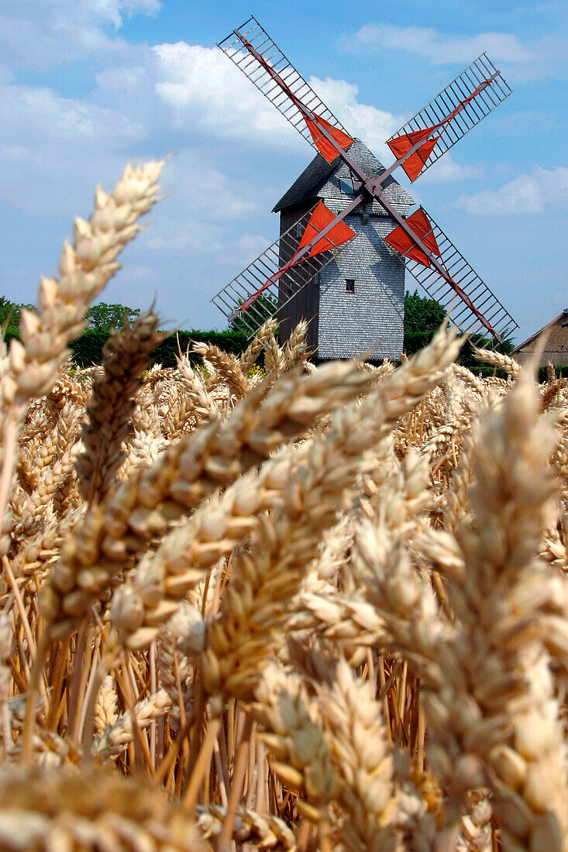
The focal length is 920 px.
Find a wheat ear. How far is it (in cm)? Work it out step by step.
Pixel: (113, 405)
Opposite edges: (86, 499), (141, 314)
Apparent span = √((141 - 86)² + (499 - 314)²) = 193 px
Real span ≈ 8.5 cm
Depth = focal length × real span / apparent span = 920 × 8.5 / 193 = 40.5 cm
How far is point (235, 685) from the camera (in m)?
0.394
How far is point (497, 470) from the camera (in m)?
0.388
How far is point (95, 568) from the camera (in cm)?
39.4
